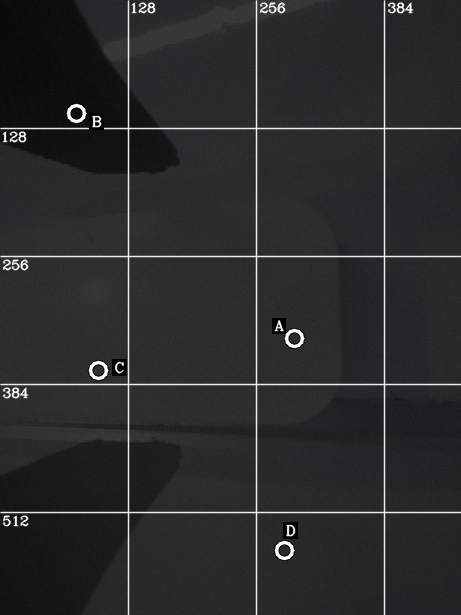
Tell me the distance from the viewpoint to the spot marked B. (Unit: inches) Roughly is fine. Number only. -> 3
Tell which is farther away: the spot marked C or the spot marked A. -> spot marked C
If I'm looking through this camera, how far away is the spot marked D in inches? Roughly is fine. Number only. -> 6
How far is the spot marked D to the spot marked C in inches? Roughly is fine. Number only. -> 3
